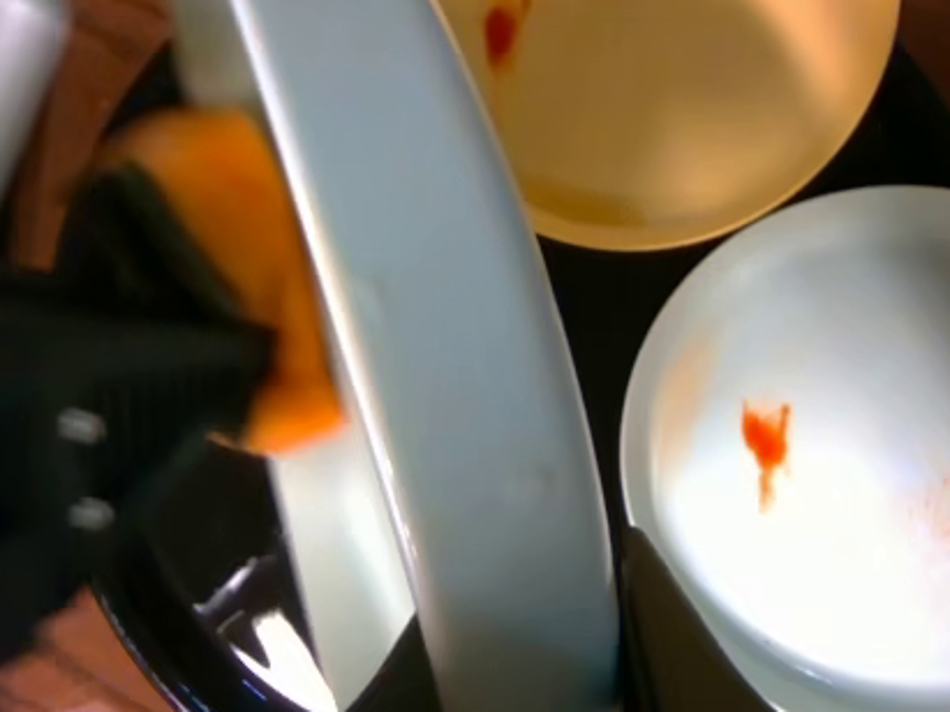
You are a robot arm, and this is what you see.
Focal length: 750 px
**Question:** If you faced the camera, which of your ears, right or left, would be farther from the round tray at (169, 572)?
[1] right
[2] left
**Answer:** 2

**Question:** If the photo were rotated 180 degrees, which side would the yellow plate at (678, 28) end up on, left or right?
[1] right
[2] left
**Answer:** 2

